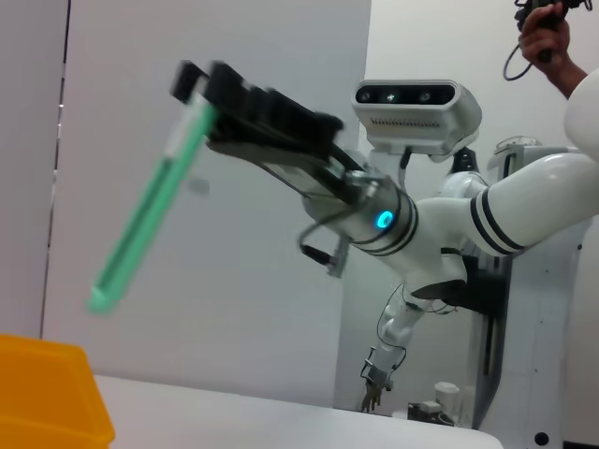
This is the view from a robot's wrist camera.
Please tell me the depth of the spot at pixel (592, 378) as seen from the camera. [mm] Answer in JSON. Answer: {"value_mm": 2534}
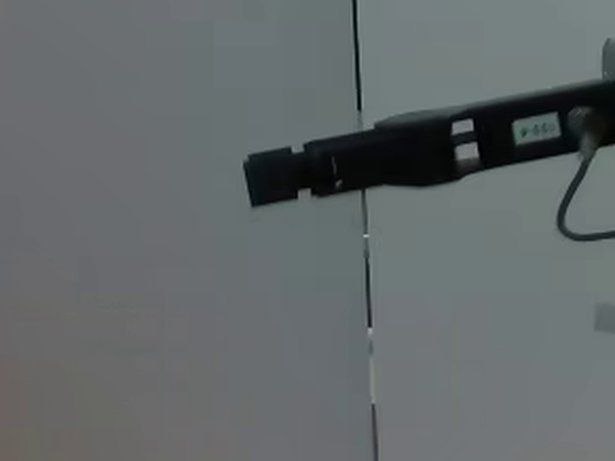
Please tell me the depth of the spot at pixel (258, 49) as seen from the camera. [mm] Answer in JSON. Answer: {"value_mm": 935}
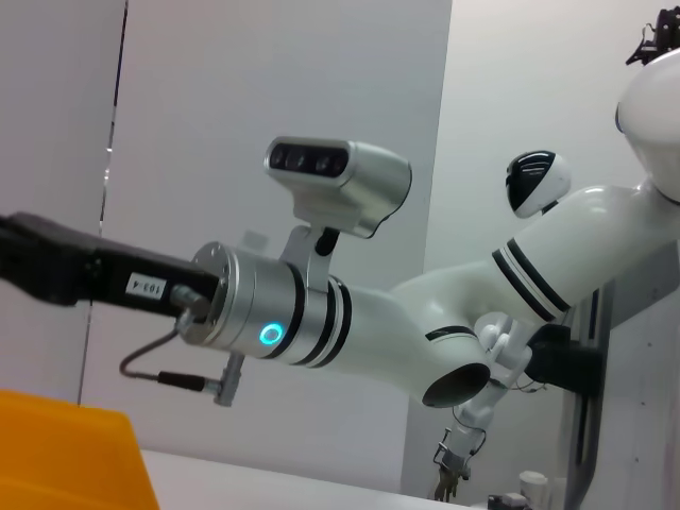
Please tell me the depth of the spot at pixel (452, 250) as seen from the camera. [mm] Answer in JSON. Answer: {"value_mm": 2418}
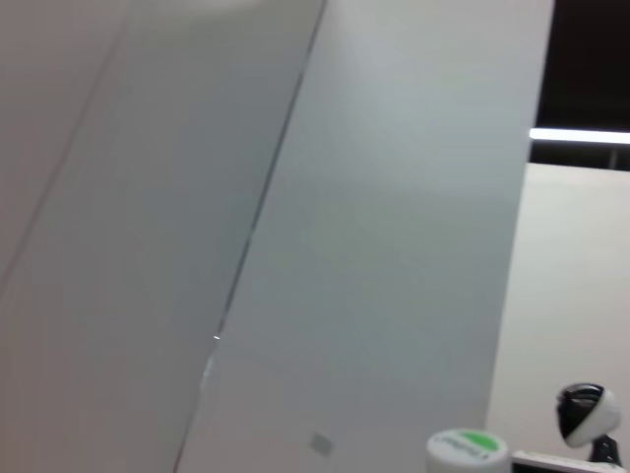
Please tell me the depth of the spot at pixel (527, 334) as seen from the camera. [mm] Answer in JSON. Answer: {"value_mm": 2446}
